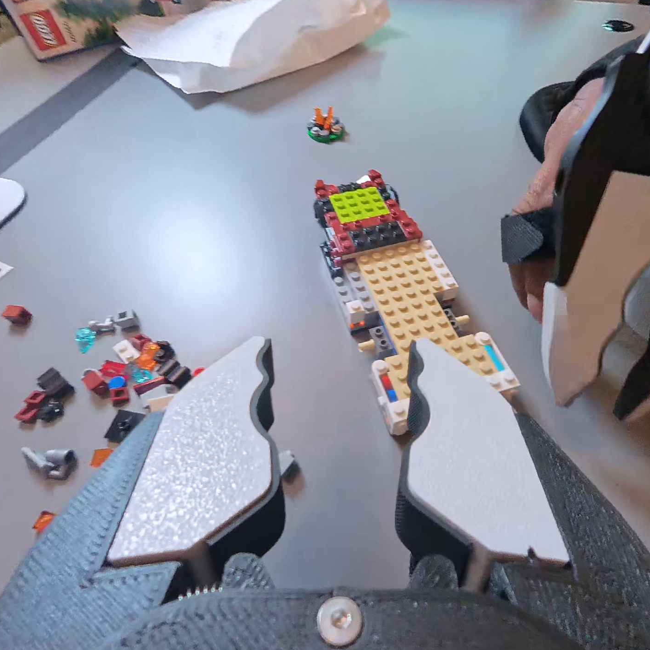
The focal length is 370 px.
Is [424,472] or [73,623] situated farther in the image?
[424,472]

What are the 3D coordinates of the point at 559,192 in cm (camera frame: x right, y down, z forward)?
(9.0, -4.9, 14.3)

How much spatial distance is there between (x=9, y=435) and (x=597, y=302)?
0.277 meters

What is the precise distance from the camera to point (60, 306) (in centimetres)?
24.4

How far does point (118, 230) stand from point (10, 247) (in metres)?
0.073

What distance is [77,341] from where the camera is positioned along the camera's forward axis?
0.224 m

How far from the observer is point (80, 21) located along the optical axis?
46.9 centimetres

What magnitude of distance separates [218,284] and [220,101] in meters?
0.244

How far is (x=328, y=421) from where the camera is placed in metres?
0.186

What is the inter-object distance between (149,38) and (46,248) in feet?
1.063

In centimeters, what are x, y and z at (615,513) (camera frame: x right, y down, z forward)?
(5.4, 3.5, 6.3)

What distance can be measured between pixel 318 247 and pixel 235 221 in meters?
0.068

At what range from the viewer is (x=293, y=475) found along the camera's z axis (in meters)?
0.170

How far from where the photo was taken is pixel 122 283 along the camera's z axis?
9.97 inches

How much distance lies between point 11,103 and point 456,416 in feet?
1.730

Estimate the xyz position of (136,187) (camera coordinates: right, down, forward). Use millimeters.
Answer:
(-148, -105, 317)

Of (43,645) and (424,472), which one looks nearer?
(43,645)

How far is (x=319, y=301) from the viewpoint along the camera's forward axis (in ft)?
0.771

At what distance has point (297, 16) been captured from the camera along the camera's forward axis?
0.403 metres

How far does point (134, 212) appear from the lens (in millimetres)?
298
